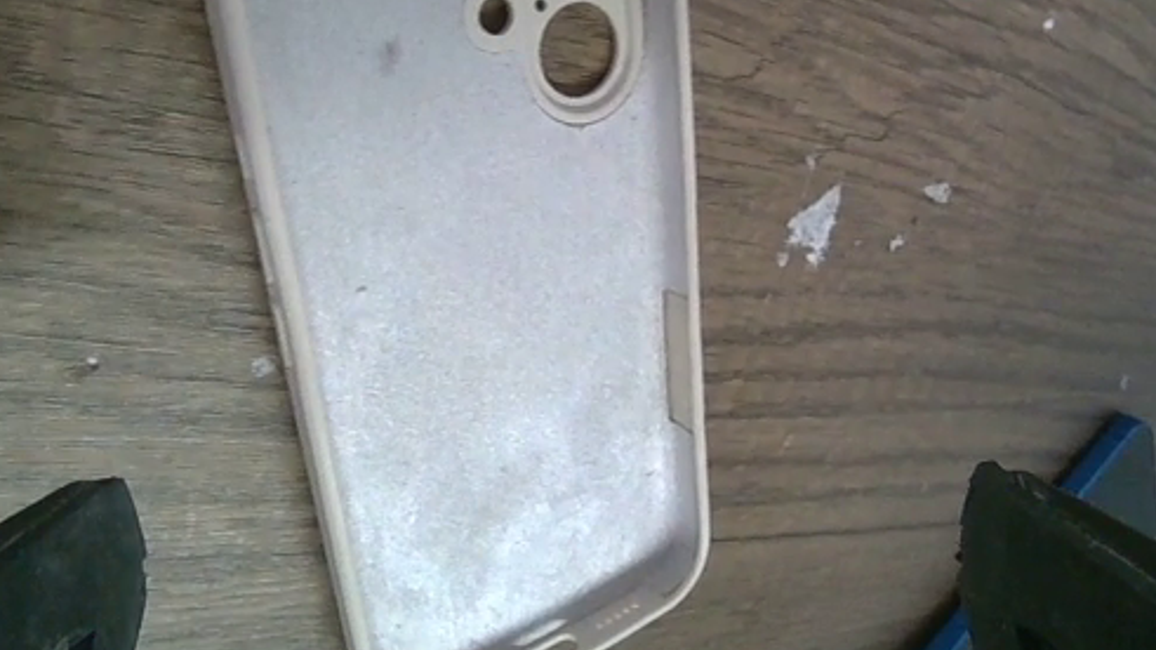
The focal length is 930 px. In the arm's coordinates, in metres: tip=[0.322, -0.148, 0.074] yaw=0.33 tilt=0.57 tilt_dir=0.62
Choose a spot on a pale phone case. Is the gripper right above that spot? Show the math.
Pale phone case: pixel (479, 234)
Where the gripper would land: (336, 316)
Error right in the picture ≈ 0.027 m
Error up in the picture ≈ 0.009 m
Picture right, in the arm's axes = (cos(yaw), sin(yaw)) = (cos(0.33), sin(0.33)) = (0.946, 0.324)
Picture up, in the arm's axes = (-sin(yaw), cos(yaw)) = (-0.324, 0.946)
Move = error right · picture right + error up · picture up = 0.027 · (0.946, 0.324) + 0.009 · (-0.324, 0.946) = (0.023, 0.017) m
Goal = tip + move = (0.322, -0.148) + (0.023, 0.017) = (0.345, -0.131) m
Length of the move = √(0.023² + 0.017²) = 0.029 m
Lined up (within 0.02 m)? 0.029 ≥ 0.02, so no
